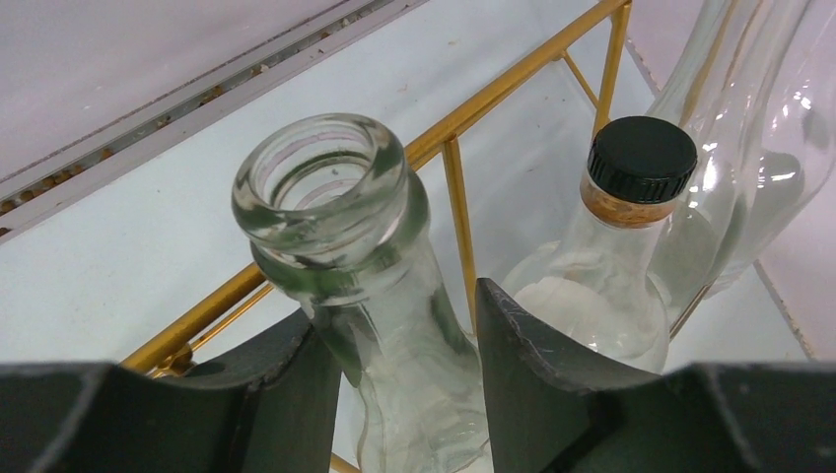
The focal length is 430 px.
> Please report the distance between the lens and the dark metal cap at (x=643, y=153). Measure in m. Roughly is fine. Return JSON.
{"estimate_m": 0.12}
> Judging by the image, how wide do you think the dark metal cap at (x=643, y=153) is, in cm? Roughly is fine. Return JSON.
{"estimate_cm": 3}
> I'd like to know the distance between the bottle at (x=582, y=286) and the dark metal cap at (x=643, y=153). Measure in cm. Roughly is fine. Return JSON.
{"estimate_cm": 6}
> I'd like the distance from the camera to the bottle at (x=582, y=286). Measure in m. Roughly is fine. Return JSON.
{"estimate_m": 0.17}
